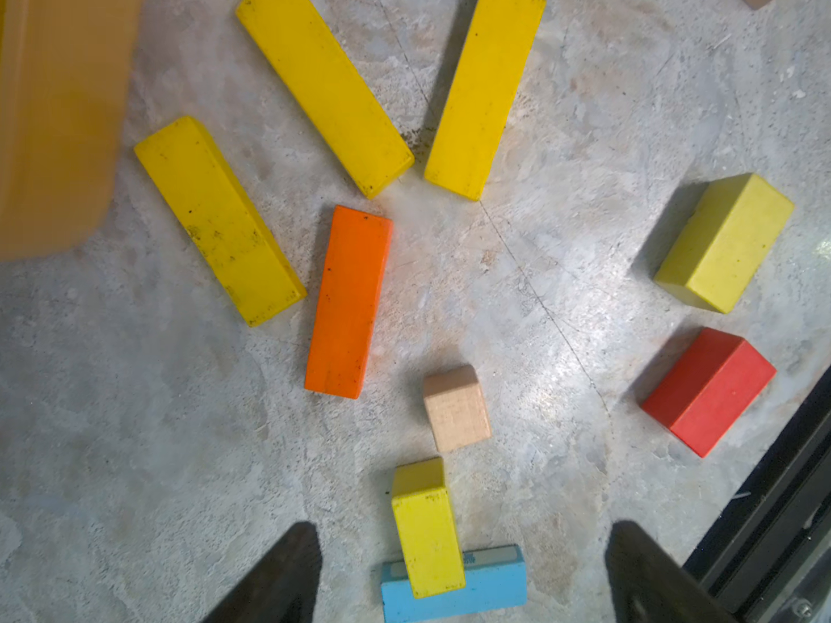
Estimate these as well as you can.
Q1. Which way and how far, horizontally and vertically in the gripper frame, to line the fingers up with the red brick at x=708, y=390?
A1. Right 5.0 in, then down 1.3 in

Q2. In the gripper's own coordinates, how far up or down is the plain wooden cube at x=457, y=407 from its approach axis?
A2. Down 1.3 in

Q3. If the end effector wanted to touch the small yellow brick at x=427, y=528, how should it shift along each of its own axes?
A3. Left 0.7 in, then down 3.6 in, then forward 2.7 in

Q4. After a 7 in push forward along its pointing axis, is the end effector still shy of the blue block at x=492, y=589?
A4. Nope

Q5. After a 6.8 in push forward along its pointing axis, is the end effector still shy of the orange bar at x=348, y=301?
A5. Nope

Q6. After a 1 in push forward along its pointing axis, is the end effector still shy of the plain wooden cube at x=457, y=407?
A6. Yep

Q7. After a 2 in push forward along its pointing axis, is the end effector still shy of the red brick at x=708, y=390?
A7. Yep

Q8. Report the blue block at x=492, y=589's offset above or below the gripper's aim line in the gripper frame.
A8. Down 5.8 in

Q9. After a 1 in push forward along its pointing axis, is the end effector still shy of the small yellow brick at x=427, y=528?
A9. Yep

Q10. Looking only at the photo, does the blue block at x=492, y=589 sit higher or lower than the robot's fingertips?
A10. Lower

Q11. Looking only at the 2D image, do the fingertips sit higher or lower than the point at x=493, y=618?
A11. Higher

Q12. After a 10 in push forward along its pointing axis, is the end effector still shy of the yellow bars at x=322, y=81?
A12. Nope

